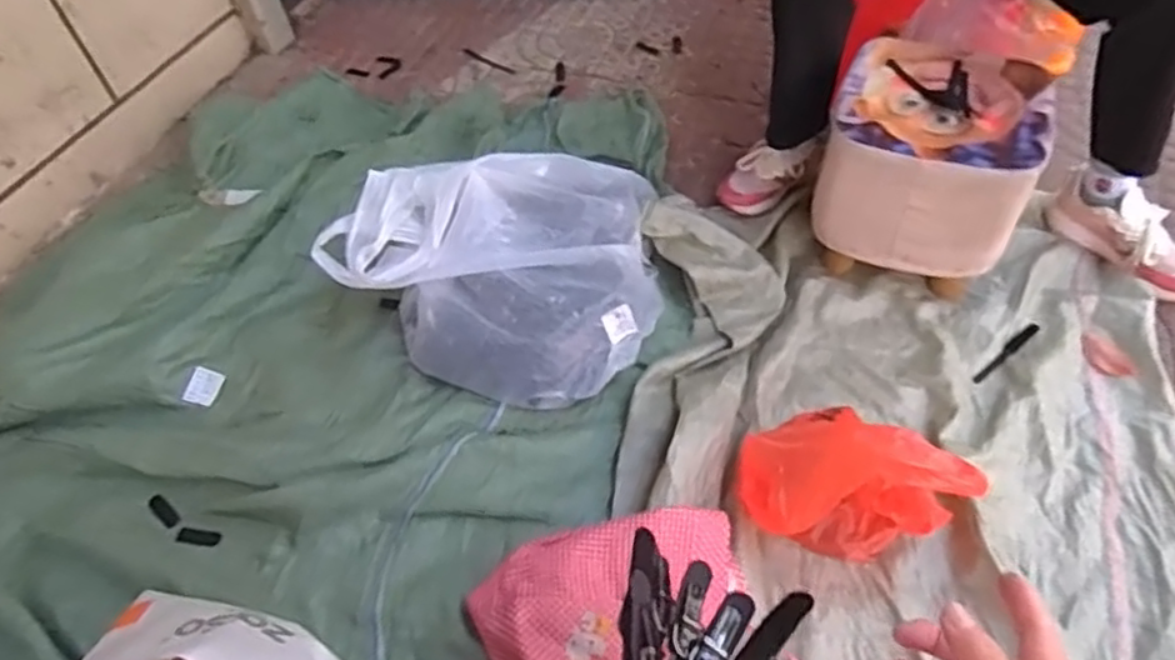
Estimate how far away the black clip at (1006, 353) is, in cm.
108.2
